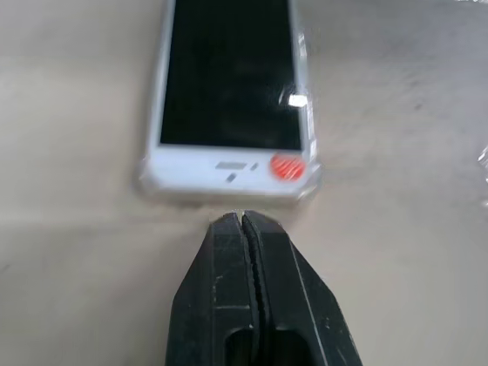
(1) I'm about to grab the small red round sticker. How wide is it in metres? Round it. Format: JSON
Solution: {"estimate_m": 0.01}
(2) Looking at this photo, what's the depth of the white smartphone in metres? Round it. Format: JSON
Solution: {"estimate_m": 0.12}
